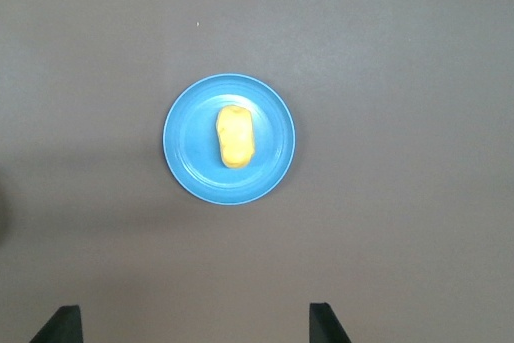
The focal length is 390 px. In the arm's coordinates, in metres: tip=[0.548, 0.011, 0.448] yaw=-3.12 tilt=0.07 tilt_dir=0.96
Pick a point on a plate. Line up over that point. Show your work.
Plate: at (191, 142)
Going straight down, the gripper lands at: (223, 162)
Gap right in the picture ≈ -0.048 m
Gap up in the picture ≈ 0.025 m
Picture right, in the arm's axes = (cos(yaw), sin(yaw)) = (cos(-3.12), sin(-3.12)) = (-1.000, -0.022)
Picture up, in the arm's axes = (-sin(yaw), cos(yaw)) = (0.022, -1.000)
Move = gap right * picture right + gap up * picture up = -0.048 * (-1.000, -0.022) + 0.025 * (0.022, -1.000) = (0.049, -0.024) m
Target = tip + move = (0.548, 0.011) + (0.049, -0.024) = (0.597, -0.013) m
Length of the move = sqrt(0.049^2 + (-0.024)^2) = 0.055 m
Lined up before moving (within 0.02 m)? 0.055 >= 0.02, so no
